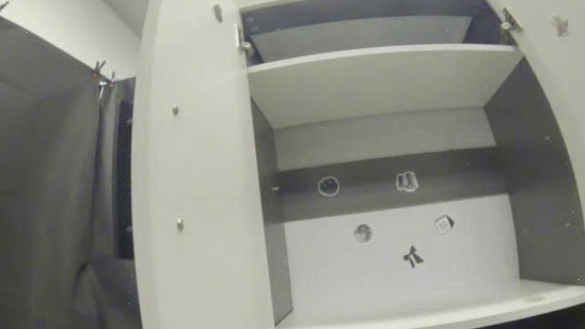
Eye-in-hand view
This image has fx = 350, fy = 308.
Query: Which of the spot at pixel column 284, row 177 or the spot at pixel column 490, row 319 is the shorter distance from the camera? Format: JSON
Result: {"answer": "spot at pixel column 490, row 319"}
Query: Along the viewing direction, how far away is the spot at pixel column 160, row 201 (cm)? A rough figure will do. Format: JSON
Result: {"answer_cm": 21}
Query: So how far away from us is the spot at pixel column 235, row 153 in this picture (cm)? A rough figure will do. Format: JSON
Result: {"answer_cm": 41}
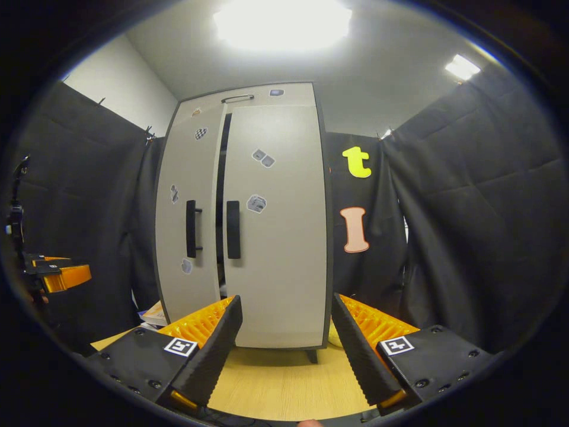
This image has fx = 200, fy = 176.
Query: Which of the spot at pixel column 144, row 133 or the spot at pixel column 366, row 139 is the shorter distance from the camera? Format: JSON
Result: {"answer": "spot at pixel column 144, row 133"}
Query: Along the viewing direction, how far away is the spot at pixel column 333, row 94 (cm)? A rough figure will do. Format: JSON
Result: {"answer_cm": 133}
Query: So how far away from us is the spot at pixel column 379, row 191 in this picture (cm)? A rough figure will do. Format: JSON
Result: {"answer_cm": 119}
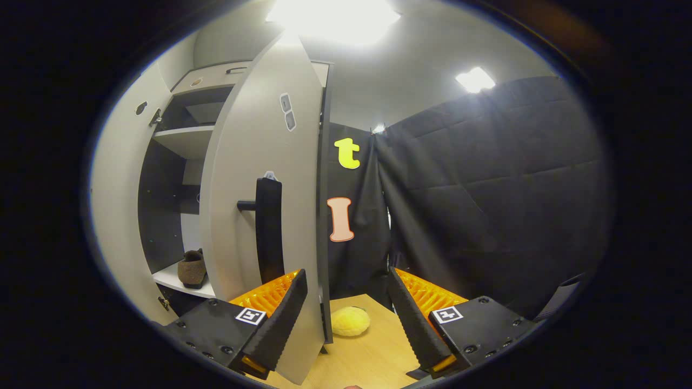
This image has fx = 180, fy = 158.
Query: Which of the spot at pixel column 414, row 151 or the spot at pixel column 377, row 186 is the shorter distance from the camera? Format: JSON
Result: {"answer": "spot at pixel column 414, row 151"}
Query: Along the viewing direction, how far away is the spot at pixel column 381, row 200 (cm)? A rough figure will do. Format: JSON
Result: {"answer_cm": 121}
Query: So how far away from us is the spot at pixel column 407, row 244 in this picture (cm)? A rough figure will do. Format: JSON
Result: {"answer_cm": 101}
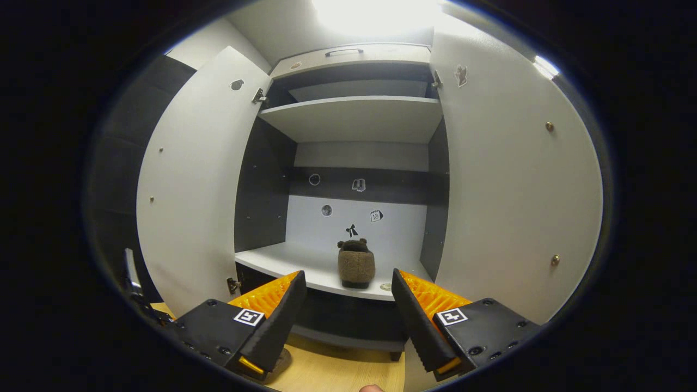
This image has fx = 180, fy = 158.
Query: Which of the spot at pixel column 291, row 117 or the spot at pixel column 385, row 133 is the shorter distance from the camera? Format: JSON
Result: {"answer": "spot at pixel column 291, row 117"}
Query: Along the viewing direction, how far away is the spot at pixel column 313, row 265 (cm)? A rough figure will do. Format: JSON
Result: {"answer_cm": 41}
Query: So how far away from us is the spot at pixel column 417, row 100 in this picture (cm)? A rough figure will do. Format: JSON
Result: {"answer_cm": 32}
